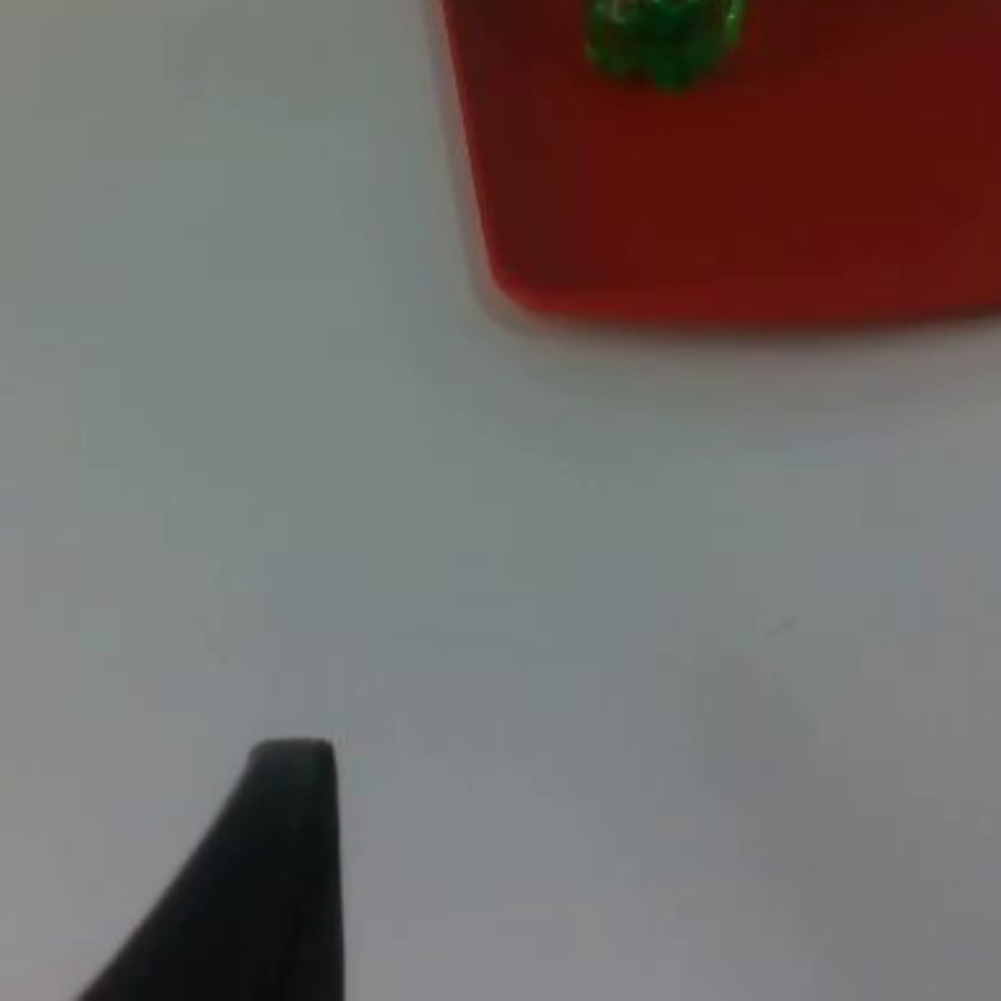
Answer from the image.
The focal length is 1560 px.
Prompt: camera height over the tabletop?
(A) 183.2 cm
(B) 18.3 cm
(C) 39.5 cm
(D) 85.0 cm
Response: (C) 39.5 cm

